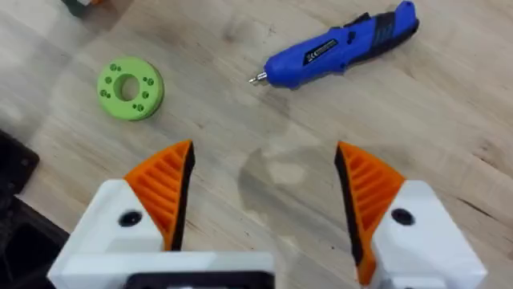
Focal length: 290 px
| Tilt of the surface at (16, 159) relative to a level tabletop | 14° |
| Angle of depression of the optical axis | 85° |
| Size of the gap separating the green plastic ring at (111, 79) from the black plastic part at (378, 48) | 25.4 cm |
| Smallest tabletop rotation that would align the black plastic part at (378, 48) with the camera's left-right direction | 26° |
